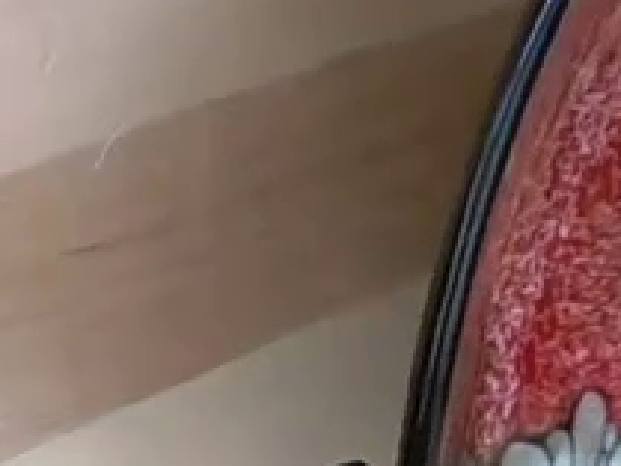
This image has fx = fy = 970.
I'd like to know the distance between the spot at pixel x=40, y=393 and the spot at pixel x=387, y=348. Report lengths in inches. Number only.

2.7

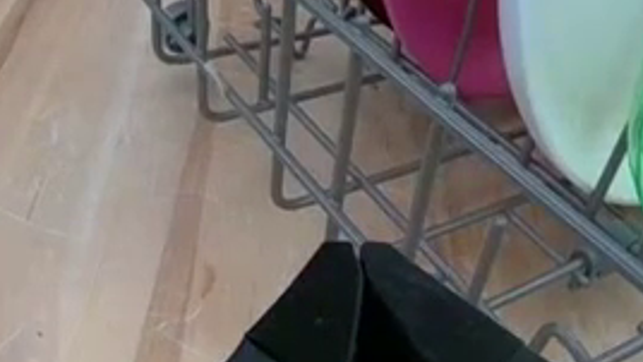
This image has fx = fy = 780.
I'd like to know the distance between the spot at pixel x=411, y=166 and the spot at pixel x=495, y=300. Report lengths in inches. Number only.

3.4

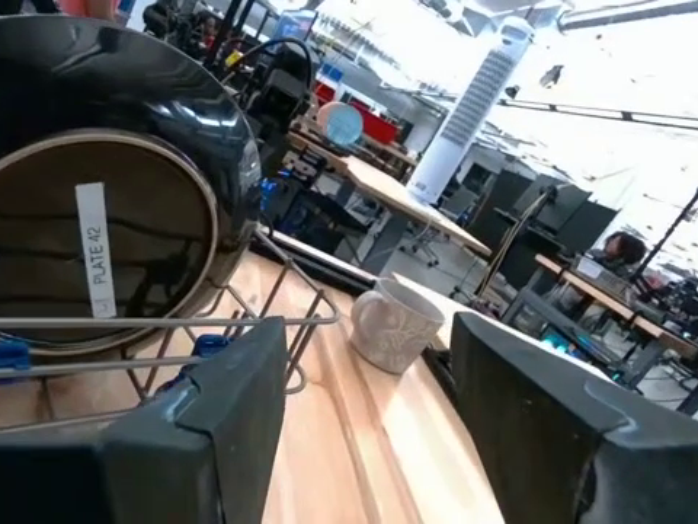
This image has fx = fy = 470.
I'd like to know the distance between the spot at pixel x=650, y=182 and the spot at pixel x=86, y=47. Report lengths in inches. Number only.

209.8

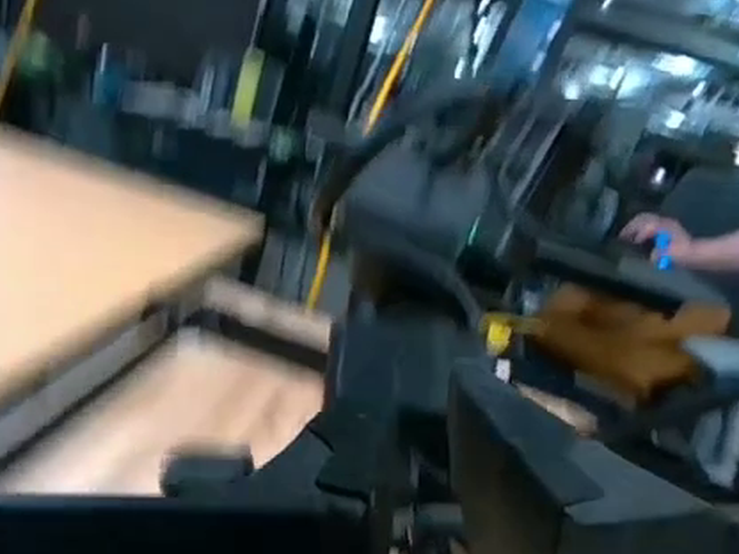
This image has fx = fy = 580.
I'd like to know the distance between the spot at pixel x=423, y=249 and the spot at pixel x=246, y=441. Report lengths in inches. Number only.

15.4

